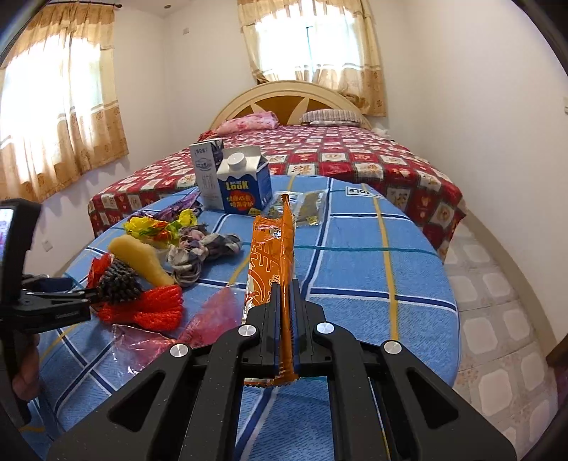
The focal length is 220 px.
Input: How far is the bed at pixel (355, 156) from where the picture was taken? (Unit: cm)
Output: ~63.7 centimetres
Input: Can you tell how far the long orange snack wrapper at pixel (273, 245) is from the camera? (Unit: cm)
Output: ~15.4 centimetres
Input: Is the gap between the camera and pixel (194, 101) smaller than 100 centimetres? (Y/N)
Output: N
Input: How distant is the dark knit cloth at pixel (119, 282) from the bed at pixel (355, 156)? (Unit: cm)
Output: ~67.8 centimetres
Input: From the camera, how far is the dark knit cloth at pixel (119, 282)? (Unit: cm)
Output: ~15.8 centimetres
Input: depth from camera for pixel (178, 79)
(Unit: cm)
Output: ~219.2 centimetres
